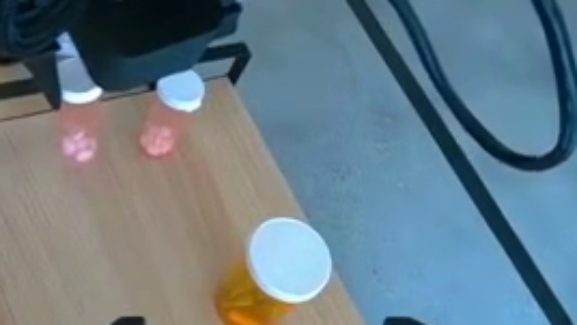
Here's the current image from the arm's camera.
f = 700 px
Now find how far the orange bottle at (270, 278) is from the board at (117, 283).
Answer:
Straight line: 3.7 inches.
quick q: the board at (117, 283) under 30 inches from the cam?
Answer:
yes
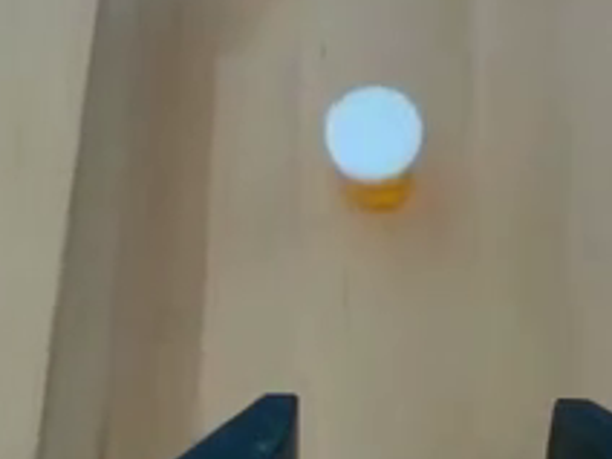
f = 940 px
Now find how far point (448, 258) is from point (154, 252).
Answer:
Straight line: 6.1 inches.
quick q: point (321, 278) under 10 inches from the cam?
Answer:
no
